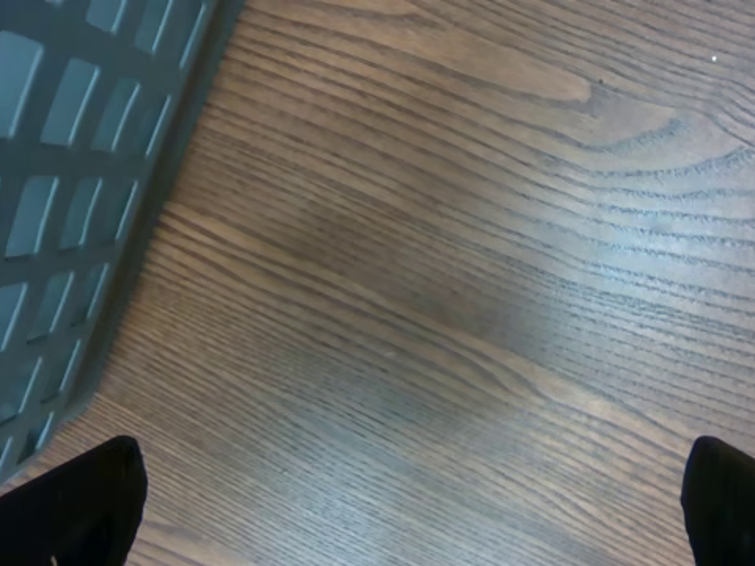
1. Is the basket at x=29, y=187 within 5 centimeters of the gripper's line of approach? Return a boolean.
false
2. What distance separates the basket at x=29, y=187 from the camera? Answer in cm.
15.0 centimeters or so.
